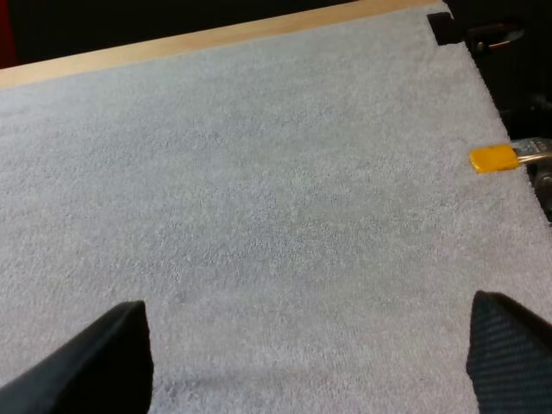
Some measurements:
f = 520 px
the spot at pixel (376, 178) distance from lens ... 44.8 centimetres
the spot at pixel (375, 140) depth ... 48.4 centimetres
depth of the spot at pixel (137, 116) ... 58.9 centimetres
the spot at pixel (254, 32) camera depth ... 67.6 centimetres
the spot at pixel (437, 77) depth ... 53.9 centimetres
the spot at pixel (470, 124) compared to the spot at pixel (239, 392), nearer ... the spot at pixel (239, 392)
